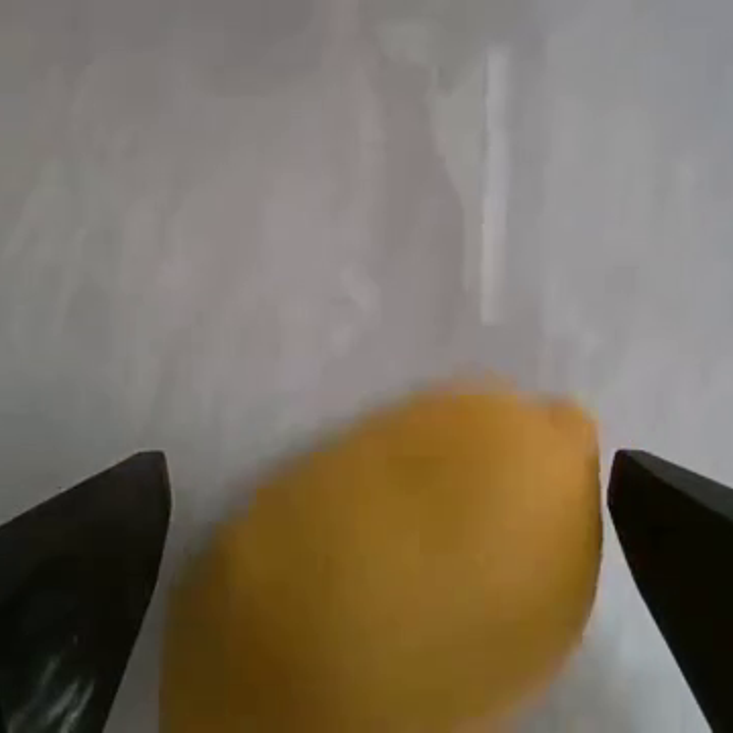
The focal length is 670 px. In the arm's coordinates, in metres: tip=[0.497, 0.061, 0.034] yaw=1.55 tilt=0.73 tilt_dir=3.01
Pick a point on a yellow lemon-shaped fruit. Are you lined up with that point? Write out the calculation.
Yellow lemon-shaped fruit: pixel (381, 550)
Where the gripper would land if it went straight down: (394, 488)
Gap right in the image: about -0.003 m
Gap up in the image: about -0.010 m
Image right, in the arm's axes = (cos(yaw), sin(yaw)) = (cos(1.55), sin(1.55)) = (0.021, 1.000)
Image up, in the arm's axes = (-sin(yaw), cos(yaw)) = (-1.000, 0.021)
Move = gap right * image right + gap up * image up = -0.003 * (0.021, 1.000) + (-0.010) * (-1.000, 0.021) = (0.010, -0.003) m
Goal = tip + move = (0.497, 0.061) + (0.010, -0.003) = (0.507, 0.058) m
Distance to move = sqrt(0.010^2 + (-0.003)^2) = 0.010 m
Lined up (within 0.02 m)? 0.010 < 0.02, so yes
